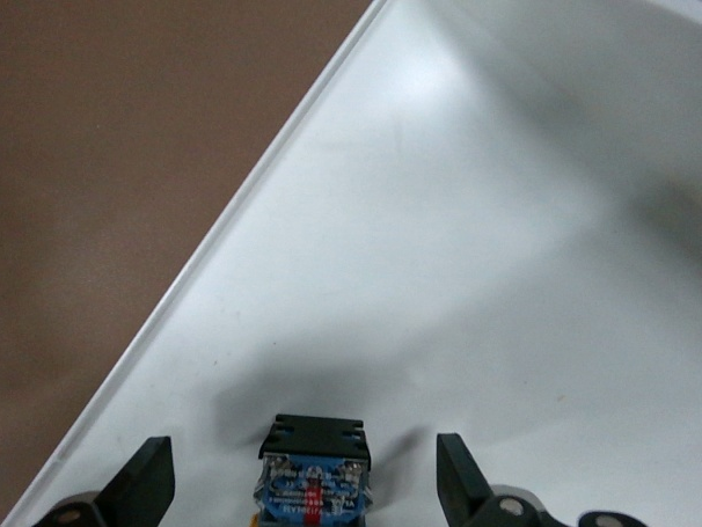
Tell me how to nudge the arm so it's aiming right at the button located at [314, 488]. Use cm.
right by 0.4 centimeters, down by 1.0 centimeters

